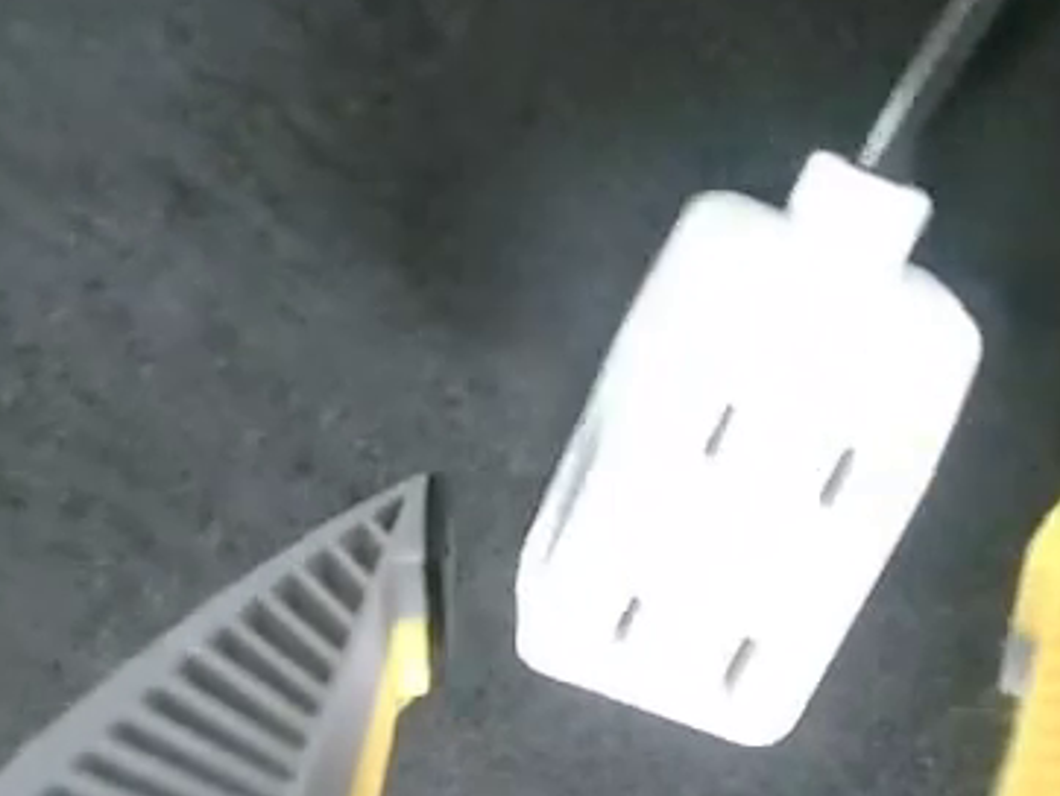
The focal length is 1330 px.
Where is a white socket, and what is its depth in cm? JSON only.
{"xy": [774, 408], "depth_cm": 12.1}
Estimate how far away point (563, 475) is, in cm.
13.8
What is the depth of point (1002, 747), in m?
0.151
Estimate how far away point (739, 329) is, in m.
0.120
